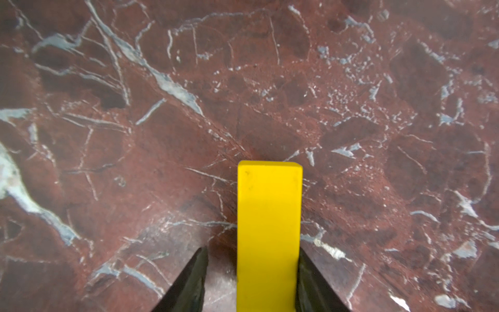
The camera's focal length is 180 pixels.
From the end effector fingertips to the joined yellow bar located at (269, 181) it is 4.4 cm.
